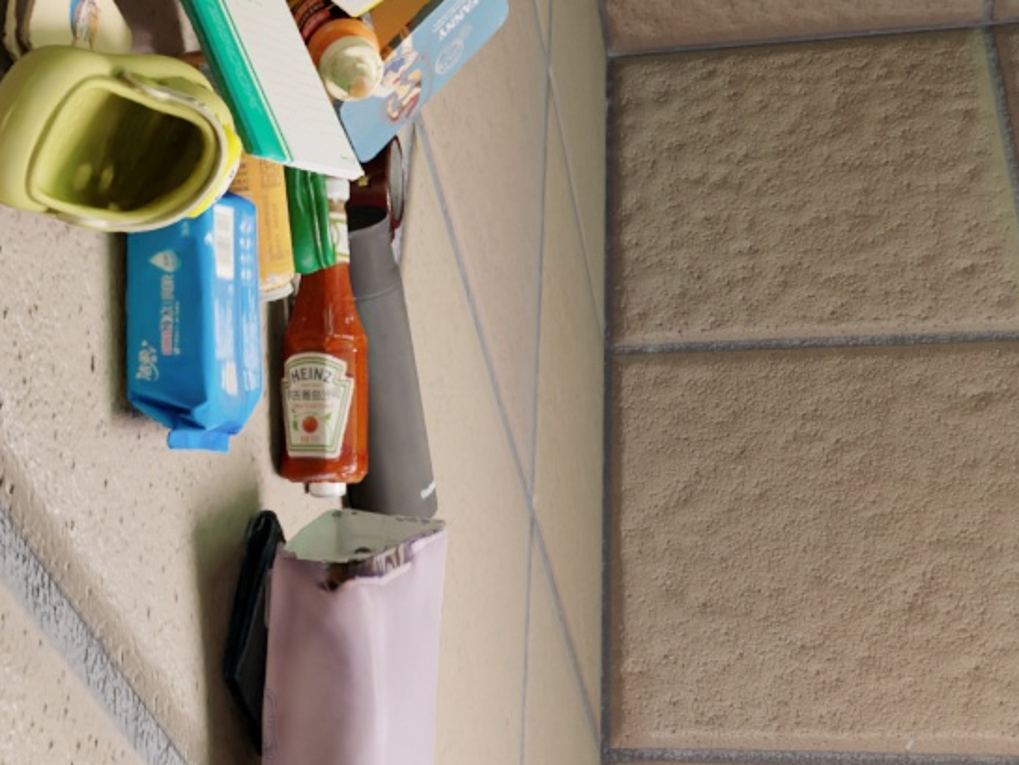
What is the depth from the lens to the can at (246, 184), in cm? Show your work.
Edges: (199, 51), (280, 299)
Actual size across the view ~ 15.1 cm
Apparent size = sqrt((280 - 199)**2 + (299 - 51)**2) = 261 px
Focal length ~ 1720 px
Depth = focal length * actual size / apparent size = 1720 * 15.1 / 261 = 99.5 cm
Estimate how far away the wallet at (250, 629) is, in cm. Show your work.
Edges: (273, 511), (248, 741)
Actual size across the view ~ 14.4 cm
Apparent size = sqrt((273 - 248)**2 + (741 - 511)**2) = 231 px
Depth = focal length * actual size / apparent size = 1720 * 14.4 / 231 = 107.2 cm
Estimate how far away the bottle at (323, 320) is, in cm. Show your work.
Edges: (325, 179), (323, 495)
Actual size across the view ~ 21.4 cm
Apparent size = sqrt((325 - 323)**2 + (495 - 179)**2) = 316 px
Depth = focal length * actual size / apparent size = 1720 * 21.4 / 316 = 116.5 cm
